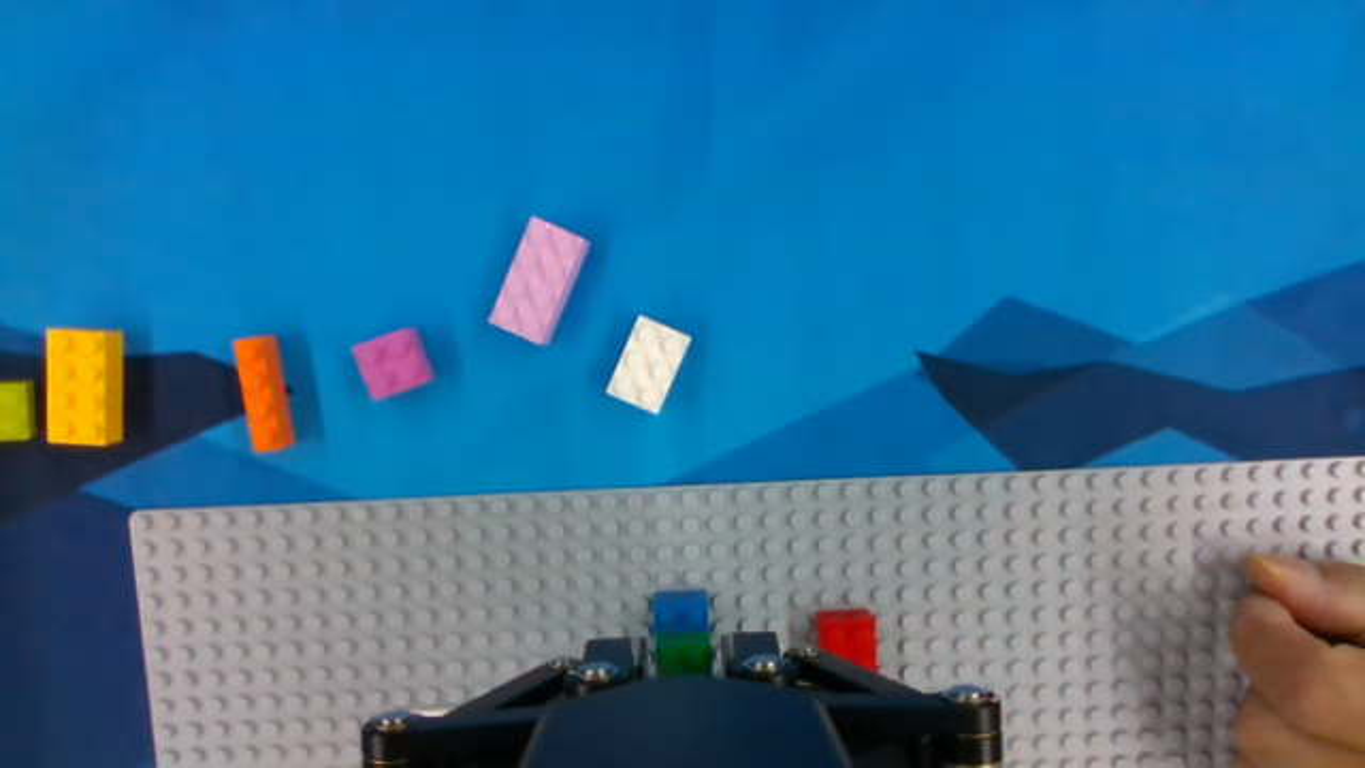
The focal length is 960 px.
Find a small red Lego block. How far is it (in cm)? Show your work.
Position in the image: (845, 628)
Opposite edges: (818, 642), (875, 639)
Size in pixels = √((875 − 818)² + (642 − 639)²) = 57 px
Physical size ≈ 1.7 cm
Distance = focal length × physical size ÷ size in pixels = 960 × 1.7 ÷ 57 = 28.6 cm
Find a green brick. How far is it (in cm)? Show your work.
Position in the image: (15, 391)
Opposite edges: (18, 382), (18, 440)
Size in pixels = 440 − 382 = 58 px
Physical size ≈ 1.6 cm
Distance = focal length × physical size ÷ size in pixels = 960 × 1.6 ÷ 58 = 26.5 cm
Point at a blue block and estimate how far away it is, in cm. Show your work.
Position in the image: (679, 606)
Opposite edges: (653, 613), (707, 613)
Size in pixels = 707 − 653 = 54 px
Physical size ≈ 1.5 cm
Distance = focal length × physical size ÷ size in pixels = 960 × 1.5 ÷ 54 = 26.7 cm
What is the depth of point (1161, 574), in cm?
29.0
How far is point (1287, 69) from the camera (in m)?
0.274
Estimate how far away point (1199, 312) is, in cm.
28.2
